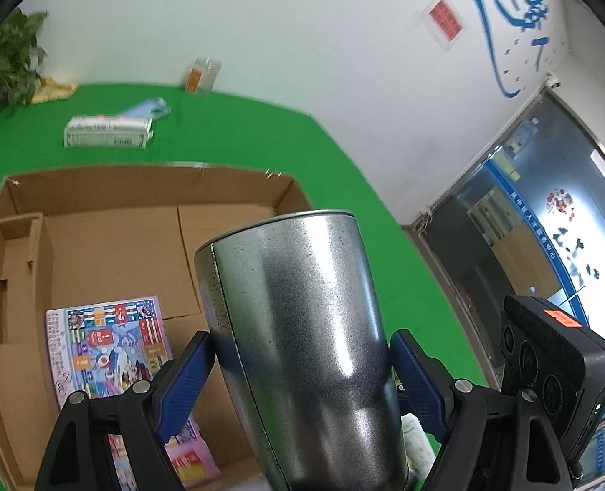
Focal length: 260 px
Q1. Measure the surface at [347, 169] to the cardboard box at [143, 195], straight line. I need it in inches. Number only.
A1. 24

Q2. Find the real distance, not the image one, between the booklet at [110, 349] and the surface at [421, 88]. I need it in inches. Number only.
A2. 55

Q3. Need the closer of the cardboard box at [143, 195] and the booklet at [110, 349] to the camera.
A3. booklet

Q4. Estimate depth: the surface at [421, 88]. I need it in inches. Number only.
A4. 39

